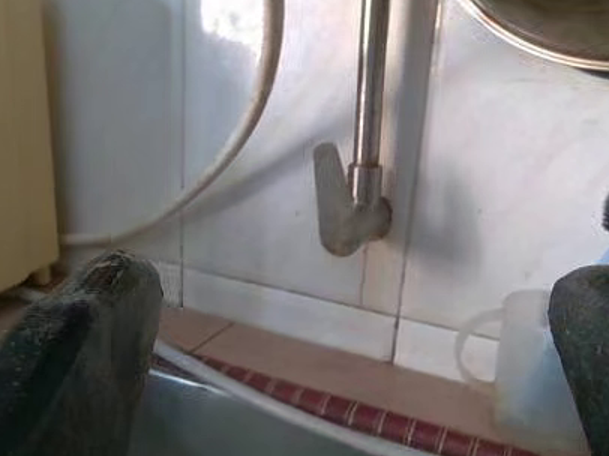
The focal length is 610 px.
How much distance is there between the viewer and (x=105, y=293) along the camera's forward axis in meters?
0.08

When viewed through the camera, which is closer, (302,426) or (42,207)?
(302,426)

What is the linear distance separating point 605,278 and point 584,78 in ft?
0.99

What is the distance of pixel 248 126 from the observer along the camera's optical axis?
1.332 ft

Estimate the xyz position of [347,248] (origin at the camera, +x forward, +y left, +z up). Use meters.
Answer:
(0.367, -0.026, -0.012)

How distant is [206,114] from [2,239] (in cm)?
18.7

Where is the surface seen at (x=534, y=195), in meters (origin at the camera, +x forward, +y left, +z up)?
(0.379, -0.145, 0.020)

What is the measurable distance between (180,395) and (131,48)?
27.5cm

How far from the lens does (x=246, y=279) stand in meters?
0.48

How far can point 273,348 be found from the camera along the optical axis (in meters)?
0.46

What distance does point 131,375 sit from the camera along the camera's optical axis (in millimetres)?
83

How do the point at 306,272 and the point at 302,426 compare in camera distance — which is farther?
the point at 306,272

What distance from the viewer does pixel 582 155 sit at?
0.36m

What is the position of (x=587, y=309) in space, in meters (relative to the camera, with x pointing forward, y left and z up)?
(0.091, -0.043, -0.012)

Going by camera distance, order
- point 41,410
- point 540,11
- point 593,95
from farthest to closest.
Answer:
1. point 593,95
2. point 540,11
3. point 41,410

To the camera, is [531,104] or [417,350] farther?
[417,350]

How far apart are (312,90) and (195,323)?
8.15 inches

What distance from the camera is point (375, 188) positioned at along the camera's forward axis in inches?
15.37

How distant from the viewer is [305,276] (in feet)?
1.51

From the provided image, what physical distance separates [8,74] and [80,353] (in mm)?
458

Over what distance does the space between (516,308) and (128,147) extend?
33.2 centimetres

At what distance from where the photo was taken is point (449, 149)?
0.40m

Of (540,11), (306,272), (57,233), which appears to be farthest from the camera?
(57,233)
